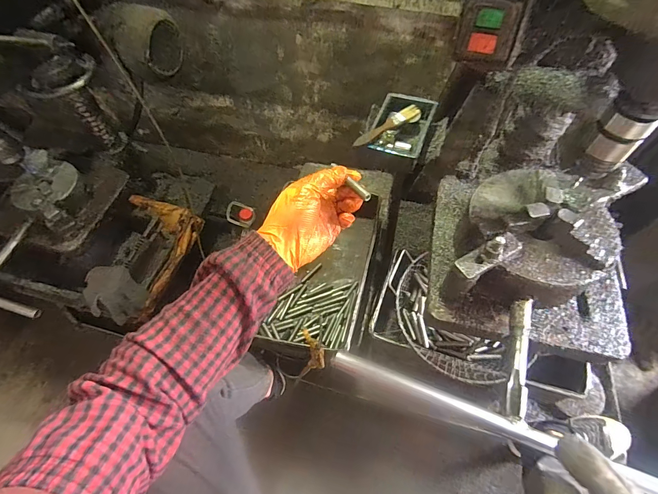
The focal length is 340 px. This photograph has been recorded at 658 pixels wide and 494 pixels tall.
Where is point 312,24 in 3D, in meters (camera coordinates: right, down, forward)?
(-0.062, -0.809, 1.245)

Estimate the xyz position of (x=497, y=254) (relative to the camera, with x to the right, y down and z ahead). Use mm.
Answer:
(208, 9, 422)

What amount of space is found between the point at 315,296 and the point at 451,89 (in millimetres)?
838

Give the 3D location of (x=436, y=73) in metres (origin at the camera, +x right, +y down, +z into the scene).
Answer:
(0.400, -0.642, 1.271)

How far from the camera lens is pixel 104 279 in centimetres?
92.3

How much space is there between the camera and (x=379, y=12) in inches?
45.06

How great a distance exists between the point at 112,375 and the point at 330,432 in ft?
3.714

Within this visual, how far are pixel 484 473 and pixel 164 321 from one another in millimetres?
1310

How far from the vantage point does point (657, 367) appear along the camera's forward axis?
1.423 m

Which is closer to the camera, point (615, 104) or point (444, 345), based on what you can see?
point (615, 104)

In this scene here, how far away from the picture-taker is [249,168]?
2.020 metres

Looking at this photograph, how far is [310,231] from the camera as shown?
399 mm

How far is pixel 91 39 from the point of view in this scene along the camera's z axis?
88.5cm

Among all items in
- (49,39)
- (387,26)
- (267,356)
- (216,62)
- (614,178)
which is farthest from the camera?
(216,62)

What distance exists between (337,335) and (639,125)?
0.665 metres

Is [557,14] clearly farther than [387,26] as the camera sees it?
No

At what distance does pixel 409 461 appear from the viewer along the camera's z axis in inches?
48.60

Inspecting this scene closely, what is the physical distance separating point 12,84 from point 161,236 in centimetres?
53.5

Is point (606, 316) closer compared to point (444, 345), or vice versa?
point (606, 316)

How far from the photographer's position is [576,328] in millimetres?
477

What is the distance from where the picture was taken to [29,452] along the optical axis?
0.812ft

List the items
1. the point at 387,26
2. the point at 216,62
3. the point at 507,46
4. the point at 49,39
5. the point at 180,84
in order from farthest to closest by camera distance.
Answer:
the point at 180,84 > the point at 216,62 > the point at 387,26 > the point at 49,39 > the point at 507,46

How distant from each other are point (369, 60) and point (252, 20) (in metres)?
0.464
